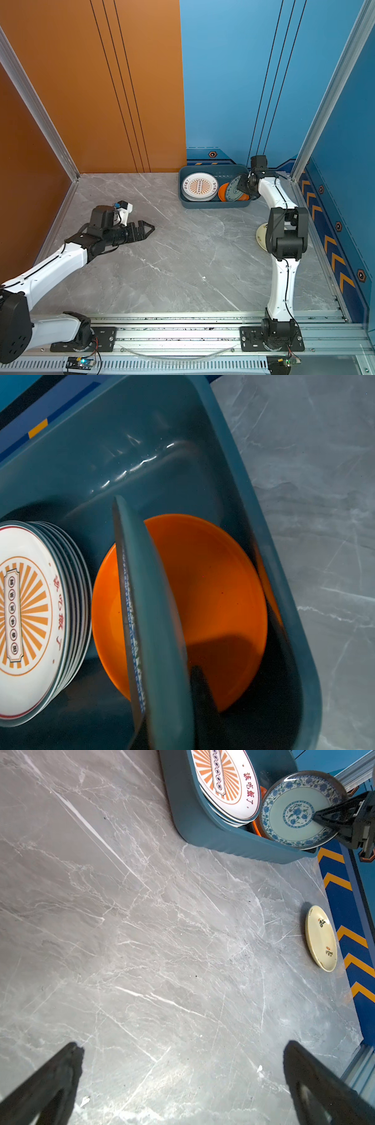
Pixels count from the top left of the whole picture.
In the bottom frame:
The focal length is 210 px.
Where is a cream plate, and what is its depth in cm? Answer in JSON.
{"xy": [320, 937], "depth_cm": 53.7}
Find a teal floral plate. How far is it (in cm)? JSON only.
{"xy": [290, 812], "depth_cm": 41.0}
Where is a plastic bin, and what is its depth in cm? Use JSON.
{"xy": [202, 824], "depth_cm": 26.3}
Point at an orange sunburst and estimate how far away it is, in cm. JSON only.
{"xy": [225, 778], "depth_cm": 34.2}
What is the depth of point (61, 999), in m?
0.184
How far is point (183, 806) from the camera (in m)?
0.267
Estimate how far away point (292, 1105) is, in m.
0.345
